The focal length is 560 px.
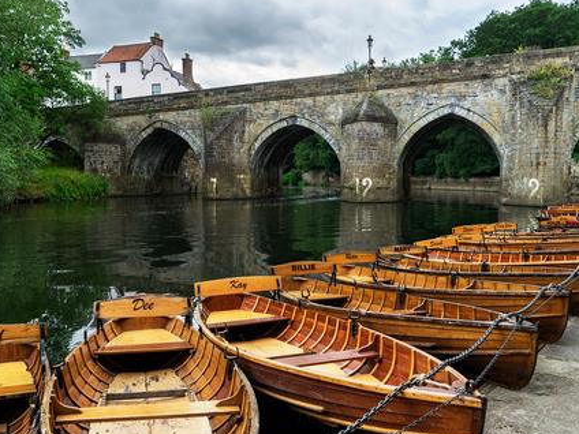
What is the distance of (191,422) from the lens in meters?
4.04

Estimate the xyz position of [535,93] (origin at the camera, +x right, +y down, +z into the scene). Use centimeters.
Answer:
(951, -478, 2223)

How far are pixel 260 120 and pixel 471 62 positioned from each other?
10.3 m

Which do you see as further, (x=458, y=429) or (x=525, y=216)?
(x=525, y=216)

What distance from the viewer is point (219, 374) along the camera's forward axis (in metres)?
4.68

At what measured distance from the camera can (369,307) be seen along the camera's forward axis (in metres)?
6.70

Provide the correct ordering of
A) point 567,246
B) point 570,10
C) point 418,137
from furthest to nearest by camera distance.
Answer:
point 570,10 → point 418,137 → point 567,246

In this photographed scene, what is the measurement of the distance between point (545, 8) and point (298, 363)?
4044 centimetres

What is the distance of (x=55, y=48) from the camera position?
27.0 m

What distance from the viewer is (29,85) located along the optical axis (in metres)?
26.2

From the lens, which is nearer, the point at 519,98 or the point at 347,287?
the point at 347,287

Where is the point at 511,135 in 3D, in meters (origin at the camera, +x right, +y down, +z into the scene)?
(8.91, -3.27, 23.10)

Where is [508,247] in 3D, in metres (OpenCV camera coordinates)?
(3.77, 0.53, 9.92)

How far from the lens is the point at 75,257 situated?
12.3m

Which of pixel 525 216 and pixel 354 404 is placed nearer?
pixel 354 404

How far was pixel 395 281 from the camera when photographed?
7.70 m

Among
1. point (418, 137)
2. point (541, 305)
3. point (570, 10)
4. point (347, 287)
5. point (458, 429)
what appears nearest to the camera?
point (458, 429)

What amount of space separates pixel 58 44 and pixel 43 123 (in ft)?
13.2

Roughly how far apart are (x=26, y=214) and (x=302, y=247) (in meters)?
12.5

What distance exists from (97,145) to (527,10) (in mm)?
29549

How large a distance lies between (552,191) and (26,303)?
20.0m

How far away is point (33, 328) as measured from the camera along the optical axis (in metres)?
5.02

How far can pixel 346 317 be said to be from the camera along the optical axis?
225 inches
